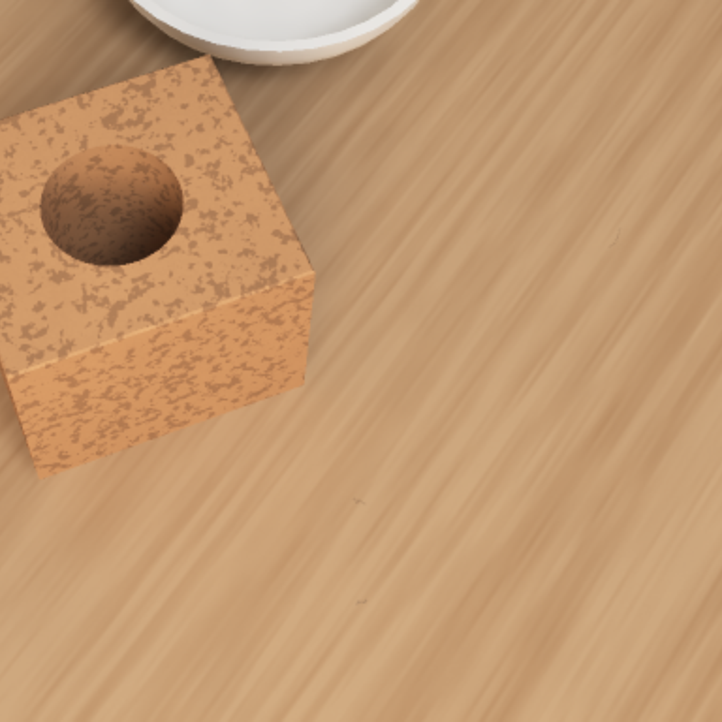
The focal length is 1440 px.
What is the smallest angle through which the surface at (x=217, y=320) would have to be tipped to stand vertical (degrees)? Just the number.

0

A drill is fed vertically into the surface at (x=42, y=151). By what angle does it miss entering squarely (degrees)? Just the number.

0

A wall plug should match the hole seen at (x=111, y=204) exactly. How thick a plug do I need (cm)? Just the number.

2.9

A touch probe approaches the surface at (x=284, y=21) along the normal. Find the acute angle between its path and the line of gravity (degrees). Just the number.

0

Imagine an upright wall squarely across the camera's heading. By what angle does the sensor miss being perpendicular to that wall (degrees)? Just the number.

27

